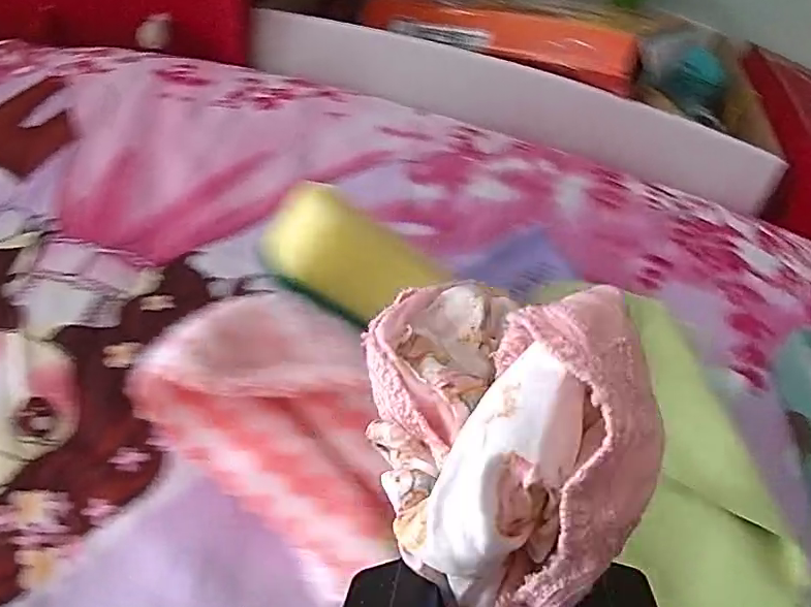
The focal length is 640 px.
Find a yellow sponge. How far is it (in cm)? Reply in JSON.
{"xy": [349, 251], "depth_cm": 19.2}
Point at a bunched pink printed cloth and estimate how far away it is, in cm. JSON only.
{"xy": [515, 449], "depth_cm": 8.6}
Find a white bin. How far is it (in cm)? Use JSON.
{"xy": [525, 106], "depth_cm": 42.4}
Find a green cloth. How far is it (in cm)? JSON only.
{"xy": [711, 470], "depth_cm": 21.0}
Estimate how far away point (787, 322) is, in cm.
35.7
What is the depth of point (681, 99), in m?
0.573
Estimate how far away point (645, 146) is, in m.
0.431
